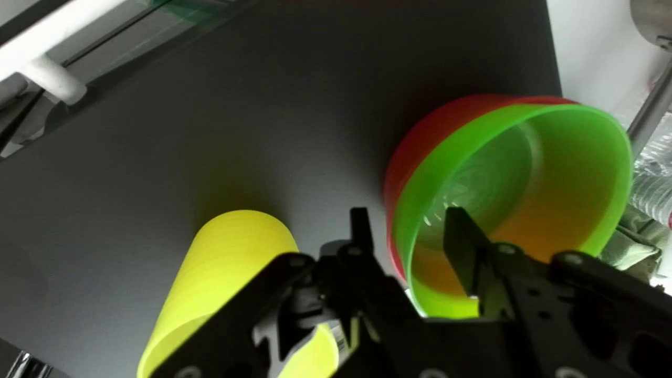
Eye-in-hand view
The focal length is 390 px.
Compared with the yellow cup at pixel (226, 262), is point (242, 312) farther from the camera? Answer in JSON. Answer: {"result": false}
Compared with the green bowl at pixel (488, 174), is the pink bowl at pixel (434, 125) farther from the camera? Answer in JSON. Answer: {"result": false}
Compared with point (352, 86), is point (9, 116) farther from the camera? Answer in JSON. Answer: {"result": true}
Compared with point (247, 155), is point (227, 293) farther from the camera? Answer in JSON. Answer: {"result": false}
Let me know the depth of point (300, 41). (in cm) Answer in JSON. Answer: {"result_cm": 17.5}
Is point (413, 169) more distant from the camera than 40 centimeters? Answer in JSON. Answer: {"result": false}
how far apart the green bowl at pixel (488, 174) and the yellow cup at pixel (226, 262)
(in cm) Answer in JSON. Answer: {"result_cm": 16.2}
dist the pink bowl at pixel (434, 125) to point (242, 312) (cm)? Answer in JSON. Answer: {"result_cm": 13.2}
